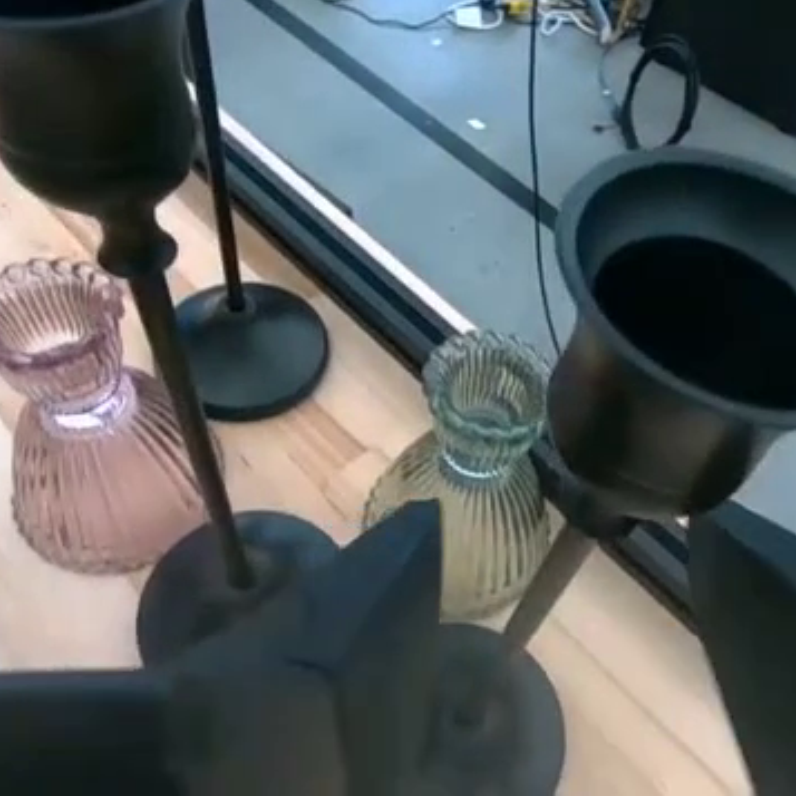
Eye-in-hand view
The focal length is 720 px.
left-right and up-down from the tool axis to the thin black stem at (221, 183) ... Left 102 millimetres, up 39 millimetres
the thin black stem at (221, 183) depth estimate ... 233 millimetres
